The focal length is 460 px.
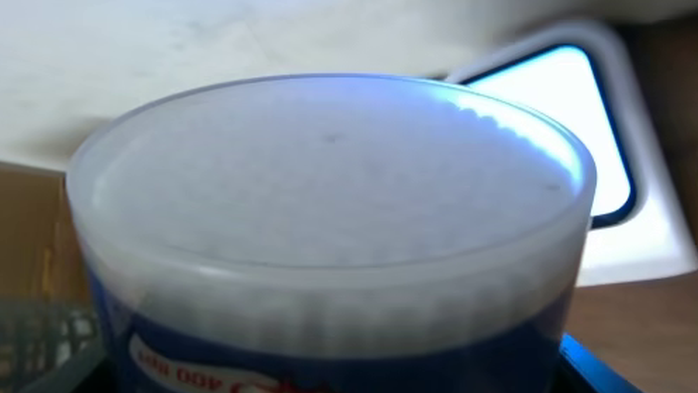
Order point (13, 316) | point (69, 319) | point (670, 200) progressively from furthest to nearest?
point (69, 319) → point (13, 316) → point (670, 200)

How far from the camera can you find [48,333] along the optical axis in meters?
0.405

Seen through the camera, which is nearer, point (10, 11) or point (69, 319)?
point (10, 11)

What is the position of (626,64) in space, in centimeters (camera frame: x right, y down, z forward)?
(12.3, -5.9, 20.4)

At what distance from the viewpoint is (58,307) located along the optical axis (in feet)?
1.432

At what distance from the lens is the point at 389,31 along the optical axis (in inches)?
10.75

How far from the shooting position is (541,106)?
0.215m

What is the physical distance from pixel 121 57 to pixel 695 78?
357 millimetres

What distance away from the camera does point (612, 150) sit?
7.99 inches

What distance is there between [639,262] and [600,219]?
0.030 meters

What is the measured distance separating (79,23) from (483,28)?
0.817 feet

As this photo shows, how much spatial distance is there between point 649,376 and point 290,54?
0.910 feet

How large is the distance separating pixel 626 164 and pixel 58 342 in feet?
1.496

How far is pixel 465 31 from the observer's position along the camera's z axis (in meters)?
0.272

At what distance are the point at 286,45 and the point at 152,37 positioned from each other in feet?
0.288

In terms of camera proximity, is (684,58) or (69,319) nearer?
(684,58)

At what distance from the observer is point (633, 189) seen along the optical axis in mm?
200

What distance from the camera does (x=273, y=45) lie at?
0.968 ft

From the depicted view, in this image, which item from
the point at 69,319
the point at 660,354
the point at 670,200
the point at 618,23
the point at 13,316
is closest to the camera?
the point at 670,200

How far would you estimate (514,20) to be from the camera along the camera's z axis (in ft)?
0.855

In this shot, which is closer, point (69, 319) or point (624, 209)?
point (624, 209)

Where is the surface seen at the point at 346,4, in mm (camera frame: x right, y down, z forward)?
(-1, -105, 247)

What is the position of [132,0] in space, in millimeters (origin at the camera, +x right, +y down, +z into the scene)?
(-123, -111, 250)
